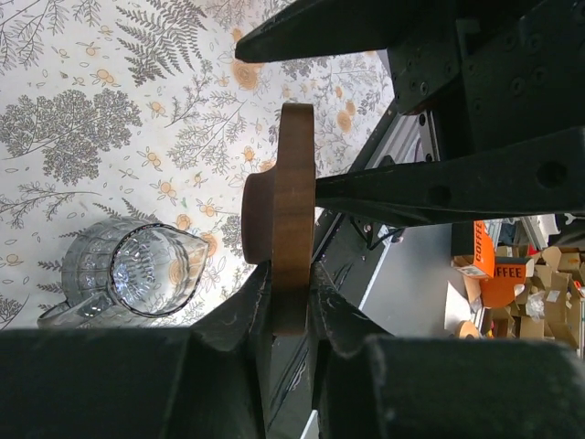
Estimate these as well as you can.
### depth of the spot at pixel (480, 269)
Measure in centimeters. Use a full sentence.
The estimated depth of the spot at pixel (480, 269) from the camera is 86.4 cm.

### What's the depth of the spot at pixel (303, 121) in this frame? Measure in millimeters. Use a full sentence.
The spot at pixel (303, 121) appears at a camera distance of 124 mm.

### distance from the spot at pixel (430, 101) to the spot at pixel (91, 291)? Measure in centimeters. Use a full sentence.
The spot at pixel (430, 101) and the spot at pixel (91, 291) are 26.8 cm apart.

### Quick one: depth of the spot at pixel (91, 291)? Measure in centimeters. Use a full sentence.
The spot at pixel (91, 291) appears at a camera distance of 27.3 cm.

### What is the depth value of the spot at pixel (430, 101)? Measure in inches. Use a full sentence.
Seen from the camera, the spot at pixel (430, 101) lies at a depth of 6.4 in.

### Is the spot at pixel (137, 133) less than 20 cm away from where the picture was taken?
no

